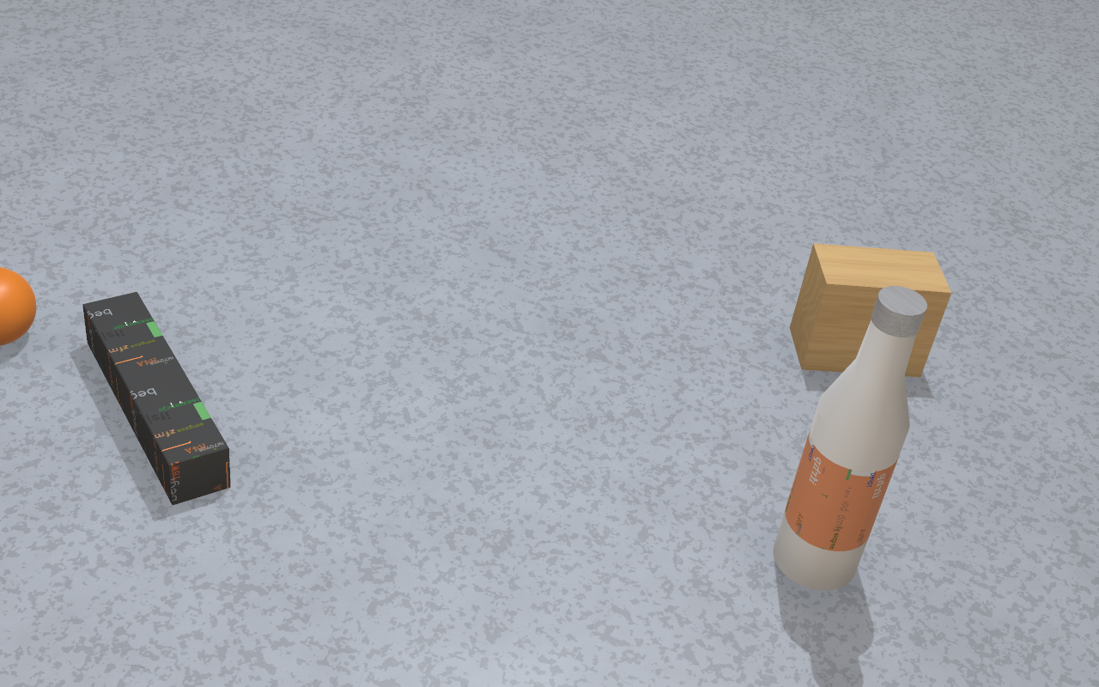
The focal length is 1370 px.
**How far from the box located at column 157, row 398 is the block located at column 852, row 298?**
Roughly 21.4 inches.

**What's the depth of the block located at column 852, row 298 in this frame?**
Roughly 43.4 inches.

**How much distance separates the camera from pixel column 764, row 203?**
Roughly 53.1 inches.

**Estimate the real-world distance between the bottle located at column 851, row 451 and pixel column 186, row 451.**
Roughly 17.5 inches.

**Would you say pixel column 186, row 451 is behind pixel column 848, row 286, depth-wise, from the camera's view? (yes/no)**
No.

